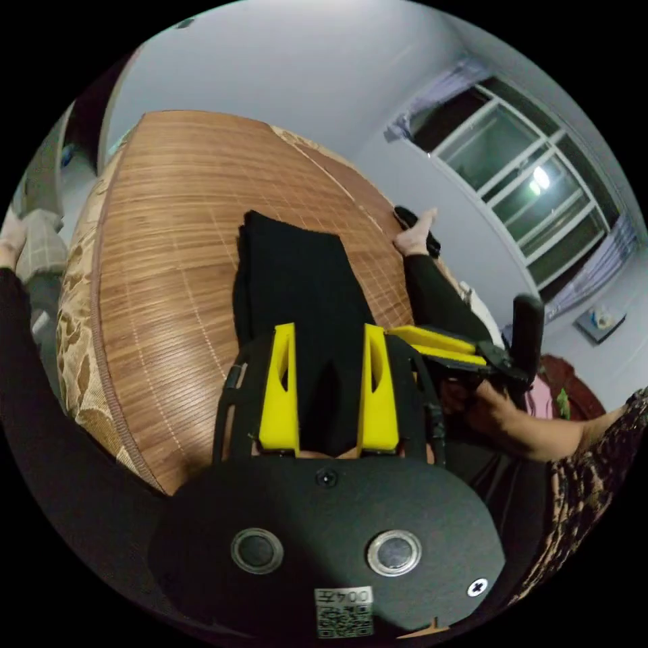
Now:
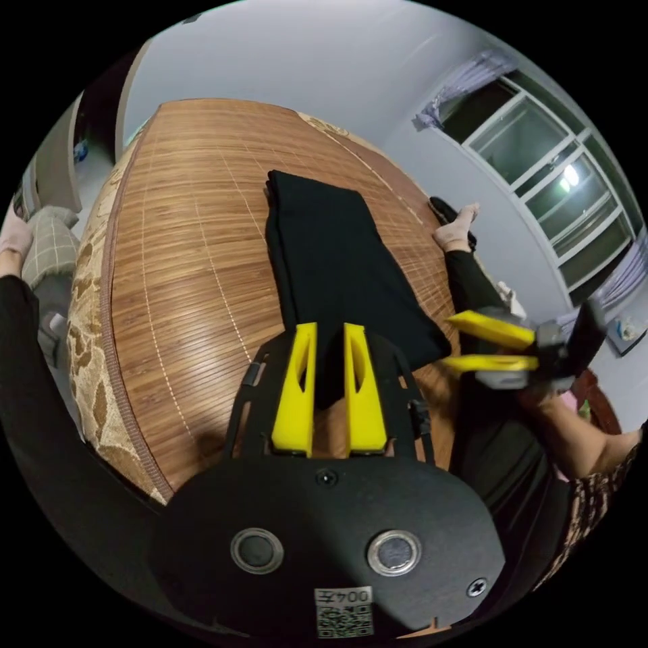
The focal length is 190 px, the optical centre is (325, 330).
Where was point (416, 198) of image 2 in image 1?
[381, 207]
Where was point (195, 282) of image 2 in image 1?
[166, 278]
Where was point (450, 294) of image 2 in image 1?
[406, 293]
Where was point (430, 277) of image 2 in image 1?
[385, 277]
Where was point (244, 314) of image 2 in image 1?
[205, 304]
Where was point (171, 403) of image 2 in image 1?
[142, 371]
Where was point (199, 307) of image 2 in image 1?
[169, 298]
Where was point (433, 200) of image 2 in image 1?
[397, 209]
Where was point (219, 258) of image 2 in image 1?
[187, 260]
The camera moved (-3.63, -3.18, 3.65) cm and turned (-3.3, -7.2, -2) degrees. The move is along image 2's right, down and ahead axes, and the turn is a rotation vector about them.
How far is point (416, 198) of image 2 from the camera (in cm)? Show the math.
Match in image 1: (381, 207)
Lens distortion: too large to triangulate
Depth by eye ~ 81.9 cm
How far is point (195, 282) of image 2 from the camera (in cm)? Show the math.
Match in image 1: (166, 278)
Lens distortion: too large to triangulate
Depth by eye ~ 15.7 cm
